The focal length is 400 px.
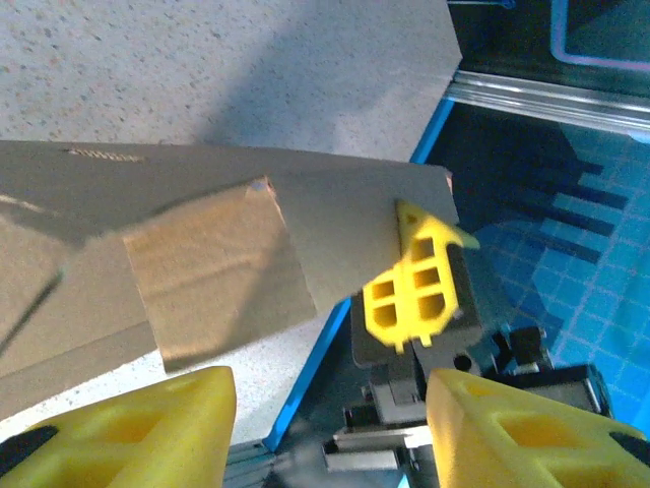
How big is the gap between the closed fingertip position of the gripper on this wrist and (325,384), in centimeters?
62.0

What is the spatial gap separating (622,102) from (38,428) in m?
0.72

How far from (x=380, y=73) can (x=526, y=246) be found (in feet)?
1.10

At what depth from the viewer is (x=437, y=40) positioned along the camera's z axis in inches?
22.62

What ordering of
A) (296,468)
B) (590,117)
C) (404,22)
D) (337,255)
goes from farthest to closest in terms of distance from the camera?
(296,468) → (590,117) → (404,22) → (337,255)

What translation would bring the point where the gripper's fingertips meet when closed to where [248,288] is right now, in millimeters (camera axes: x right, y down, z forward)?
(-21, -23, 8)

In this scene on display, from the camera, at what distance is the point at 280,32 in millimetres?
362

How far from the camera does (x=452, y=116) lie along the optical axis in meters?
0.71

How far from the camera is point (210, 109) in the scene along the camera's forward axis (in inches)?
13.28

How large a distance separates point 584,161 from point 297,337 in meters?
0.50

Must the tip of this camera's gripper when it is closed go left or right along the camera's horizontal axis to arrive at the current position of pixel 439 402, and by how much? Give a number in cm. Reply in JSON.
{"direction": "right", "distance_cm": 2.3}

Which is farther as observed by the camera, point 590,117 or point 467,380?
point 590,117

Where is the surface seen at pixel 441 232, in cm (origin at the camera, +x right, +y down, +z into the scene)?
(4.5, -0.4, 15.1)

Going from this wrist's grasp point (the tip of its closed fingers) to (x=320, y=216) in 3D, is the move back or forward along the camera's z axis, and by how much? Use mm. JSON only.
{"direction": "forward", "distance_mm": 27}

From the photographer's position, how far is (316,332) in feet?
2.06

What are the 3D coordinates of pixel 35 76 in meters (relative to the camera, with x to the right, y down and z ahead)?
(-0.176, -0.101, 0.238)

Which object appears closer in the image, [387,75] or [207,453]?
[207,453]

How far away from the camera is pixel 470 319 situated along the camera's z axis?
13.2 centimetres

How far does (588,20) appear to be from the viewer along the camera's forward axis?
0.48m

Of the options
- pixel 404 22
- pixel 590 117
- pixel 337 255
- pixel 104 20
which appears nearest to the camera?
pixel 337 255

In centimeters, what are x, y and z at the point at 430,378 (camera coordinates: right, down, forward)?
(2.4, 3.1, 8.9)

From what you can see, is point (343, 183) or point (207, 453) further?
point (343, 183)

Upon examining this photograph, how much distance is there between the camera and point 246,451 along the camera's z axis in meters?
0.62

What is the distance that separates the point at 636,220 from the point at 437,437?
2.002ft

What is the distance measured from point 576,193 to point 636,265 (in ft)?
0.41

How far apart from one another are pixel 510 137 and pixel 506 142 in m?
0.01

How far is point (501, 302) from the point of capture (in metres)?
0.16
